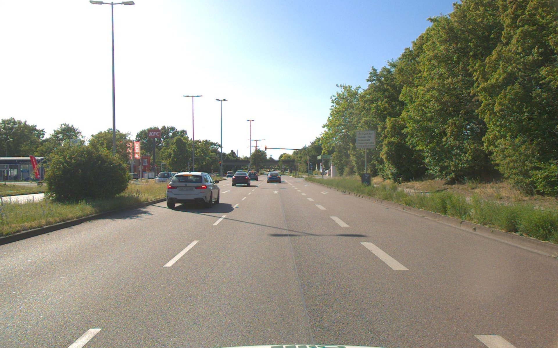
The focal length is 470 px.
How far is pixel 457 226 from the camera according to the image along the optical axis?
13.3 m

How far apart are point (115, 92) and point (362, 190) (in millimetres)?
15728

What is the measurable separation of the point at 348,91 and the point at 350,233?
6196 centimetres

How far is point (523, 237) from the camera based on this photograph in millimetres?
10352

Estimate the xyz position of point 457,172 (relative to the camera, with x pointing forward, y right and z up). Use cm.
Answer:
(3125, 1162, -7)

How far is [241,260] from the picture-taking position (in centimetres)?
794

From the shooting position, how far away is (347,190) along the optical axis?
35.0m

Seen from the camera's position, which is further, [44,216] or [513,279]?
[44,216]

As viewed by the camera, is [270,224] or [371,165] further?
[371,165]

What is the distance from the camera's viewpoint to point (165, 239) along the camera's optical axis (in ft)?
34.3

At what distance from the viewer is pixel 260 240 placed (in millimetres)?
10282

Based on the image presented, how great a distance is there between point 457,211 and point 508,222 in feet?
11.0

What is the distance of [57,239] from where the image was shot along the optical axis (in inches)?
399

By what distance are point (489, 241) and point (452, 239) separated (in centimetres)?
79

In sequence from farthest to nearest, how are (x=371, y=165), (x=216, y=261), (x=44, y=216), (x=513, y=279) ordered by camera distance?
(x=371, y=165) > (x=44, y=216) > (x=216, y=261) > (x=513, y=279)

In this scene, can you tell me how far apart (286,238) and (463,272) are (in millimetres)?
4417

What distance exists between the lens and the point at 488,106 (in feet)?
65.7

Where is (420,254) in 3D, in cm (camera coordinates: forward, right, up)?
(876, 255, -148)

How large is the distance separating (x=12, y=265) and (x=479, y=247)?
8.62 meters

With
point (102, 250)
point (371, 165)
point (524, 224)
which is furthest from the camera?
point (371, 165)

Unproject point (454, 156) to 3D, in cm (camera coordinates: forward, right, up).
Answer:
(2714, 985, 80)

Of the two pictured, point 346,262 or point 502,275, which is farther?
point 346,262

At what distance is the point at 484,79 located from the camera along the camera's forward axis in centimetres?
2062
